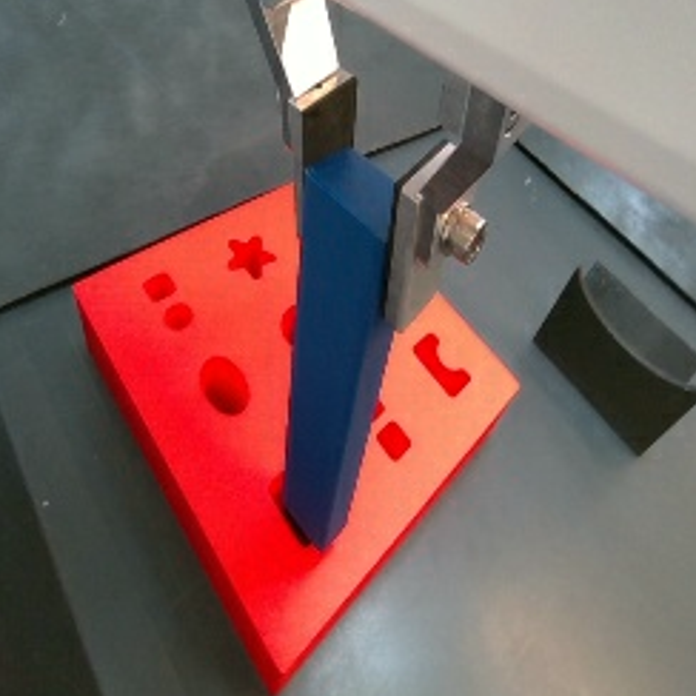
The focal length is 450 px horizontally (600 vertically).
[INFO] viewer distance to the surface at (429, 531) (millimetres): 317
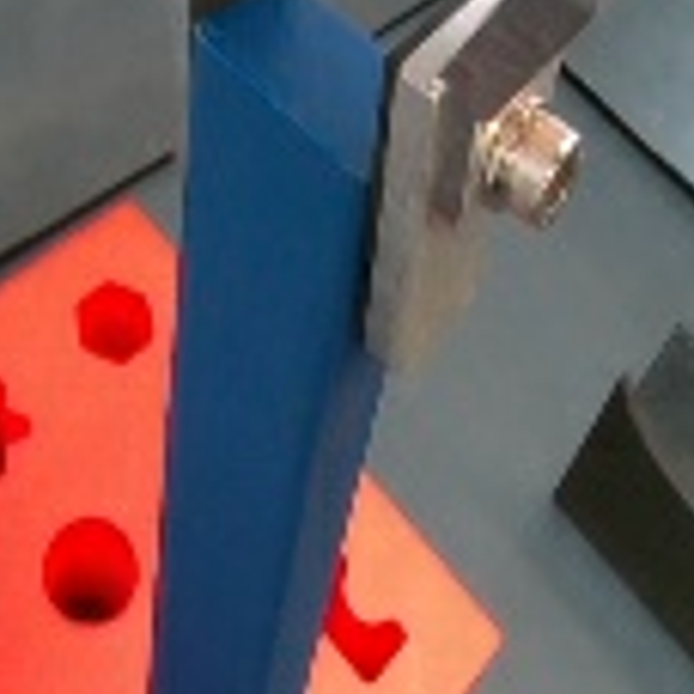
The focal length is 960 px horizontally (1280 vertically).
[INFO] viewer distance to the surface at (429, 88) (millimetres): 114
